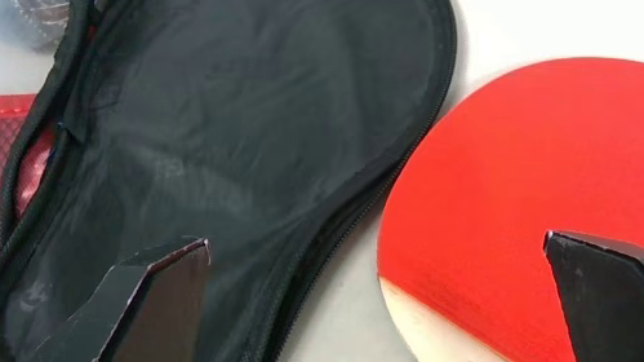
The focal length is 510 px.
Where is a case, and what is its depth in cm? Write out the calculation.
Pixel: (239, 97)
Edges: (16, 140), (369, 208)
Apparent size = sqrt((369 - 16)**2 + (208 - 140)**2) = 359 px
Physical size ~ 16.0 cm
Depth = focal length * physical size / apparent size = 510 * 16.0 / 359 = 22.7 cm
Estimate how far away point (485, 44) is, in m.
0.241
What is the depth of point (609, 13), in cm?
23.9
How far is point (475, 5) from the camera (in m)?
0.251
